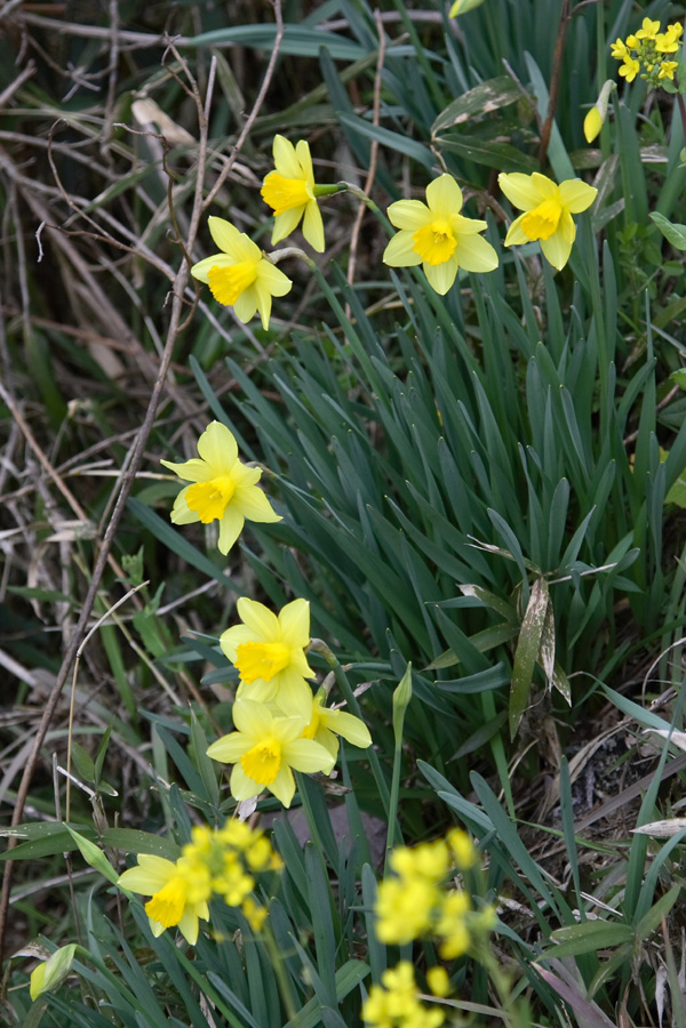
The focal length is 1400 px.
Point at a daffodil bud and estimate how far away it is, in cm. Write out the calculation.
Position in the image: (598, 112)
Endpoints: (587, 142), (611, 79)
Apparent span = sqrt((611 - 587)**2 + (142 - 79)**2) = 67 px
True span ~ 4.2 cm
Depth = focal length * true span / apparent span = 1400 * 4.2 / 67 = 87.8 cm
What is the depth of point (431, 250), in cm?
80.8
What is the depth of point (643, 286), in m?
0.95
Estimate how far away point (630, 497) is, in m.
0.88
